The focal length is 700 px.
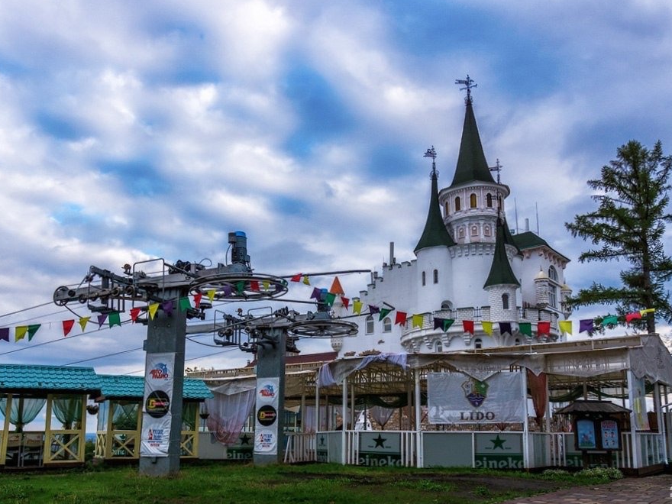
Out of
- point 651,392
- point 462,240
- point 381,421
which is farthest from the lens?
point 462,240

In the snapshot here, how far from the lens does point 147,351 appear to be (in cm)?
1938

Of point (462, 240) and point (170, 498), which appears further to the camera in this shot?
point (462, 240)

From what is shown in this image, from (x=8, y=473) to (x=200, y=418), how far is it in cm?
1001

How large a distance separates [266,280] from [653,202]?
21567 mm

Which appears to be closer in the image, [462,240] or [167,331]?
[167,331]

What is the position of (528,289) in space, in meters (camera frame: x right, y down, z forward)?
(14.56, 2.80, 52.91)

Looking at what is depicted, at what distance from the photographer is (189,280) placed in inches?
749

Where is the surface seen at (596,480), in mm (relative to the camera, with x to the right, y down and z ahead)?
(6532, 5747, 17635)

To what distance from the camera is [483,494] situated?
14.1m

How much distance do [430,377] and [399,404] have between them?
771cm

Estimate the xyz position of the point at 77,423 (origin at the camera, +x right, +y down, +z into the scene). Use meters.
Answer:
(-8.38, 5.56, 22.52)

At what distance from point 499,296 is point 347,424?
24.6 metres

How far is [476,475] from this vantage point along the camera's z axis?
1861cm

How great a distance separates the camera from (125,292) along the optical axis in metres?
19.0

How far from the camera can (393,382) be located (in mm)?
27450

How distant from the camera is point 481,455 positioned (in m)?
21.2

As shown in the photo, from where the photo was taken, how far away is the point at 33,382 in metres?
21.3

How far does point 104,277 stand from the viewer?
18.5m

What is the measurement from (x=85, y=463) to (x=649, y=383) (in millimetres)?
19623

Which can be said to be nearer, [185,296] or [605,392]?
[185,296]

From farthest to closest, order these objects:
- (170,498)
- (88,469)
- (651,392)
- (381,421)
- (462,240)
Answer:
(462,240) → (381,421) → (651,392) → (88,469) → (170,498)

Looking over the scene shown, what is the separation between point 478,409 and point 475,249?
29.3 metres
